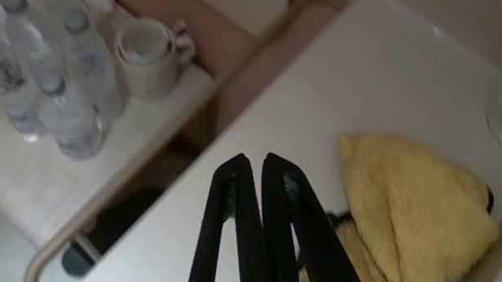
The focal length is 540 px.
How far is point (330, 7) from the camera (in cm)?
54.6
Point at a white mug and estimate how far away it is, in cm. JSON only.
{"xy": [155, 48], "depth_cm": 86.3}
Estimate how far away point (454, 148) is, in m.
0.458
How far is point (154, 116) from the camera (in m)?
0.942
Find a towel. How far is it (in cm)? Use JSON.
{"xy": [419, 232], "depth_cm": 37.0}
